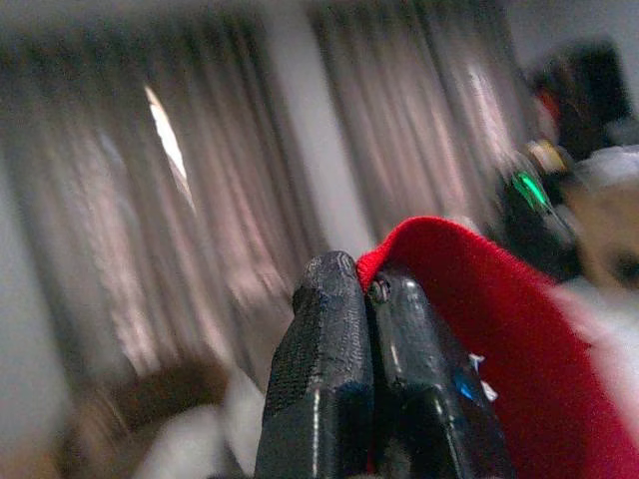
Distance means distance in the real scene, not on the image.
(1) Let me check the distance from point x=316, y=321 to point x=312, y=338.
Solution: about 0.004 metres
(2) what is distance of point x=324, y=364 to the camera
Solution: about 0.059 metres
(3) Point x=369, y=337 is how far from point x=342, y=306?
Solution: about 0.007 metres
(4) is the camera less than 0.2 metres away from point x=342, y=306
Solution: yes
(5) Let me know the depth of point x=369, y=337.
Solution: about 0.069 metres
